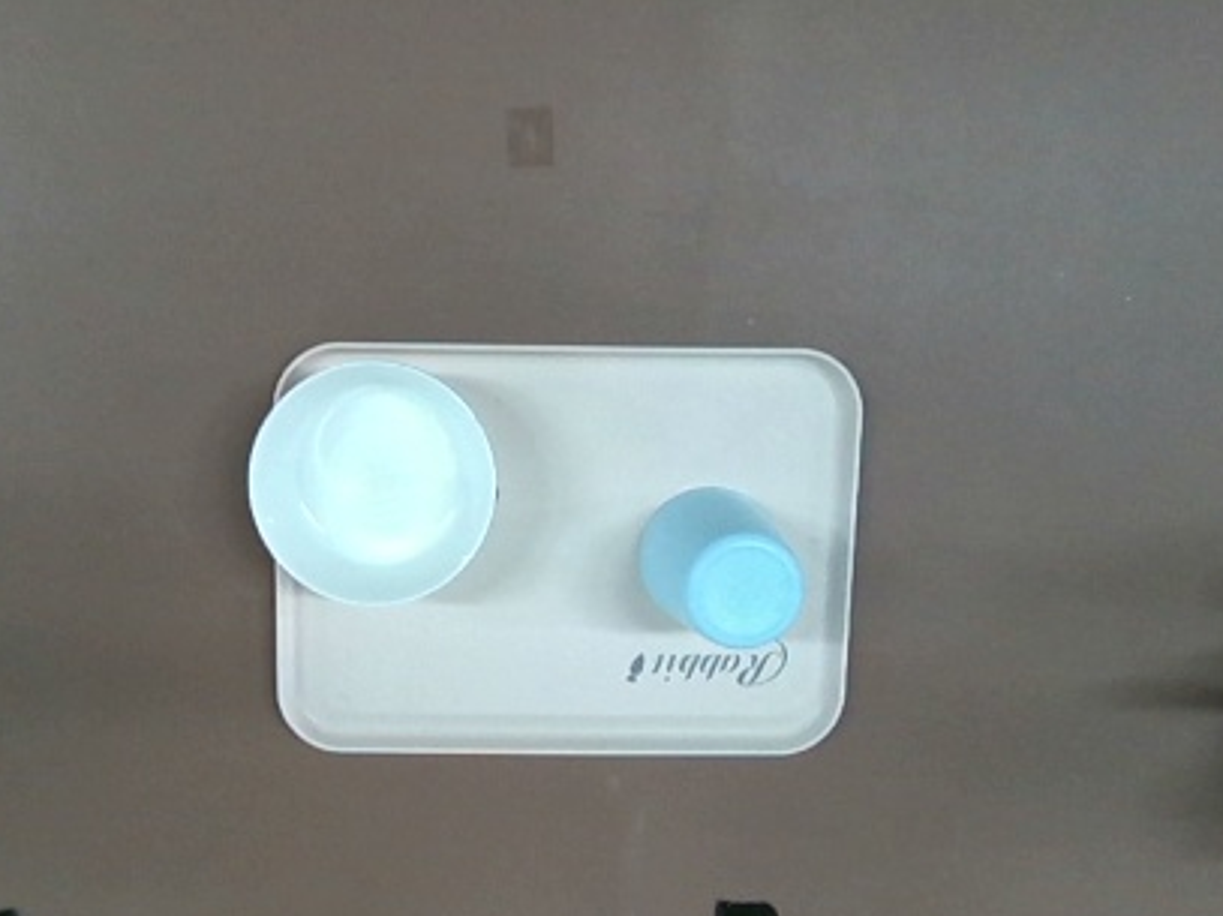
the white bowl at <371, 485> real width	12 cm
real distance the cream tray at <800, 686> to the light blue cup at <719, 569>	14 cm
sensor-to-white bowl at <371, 485> distance	60 cm
range to the cream tray at <800, 686>	63 cm
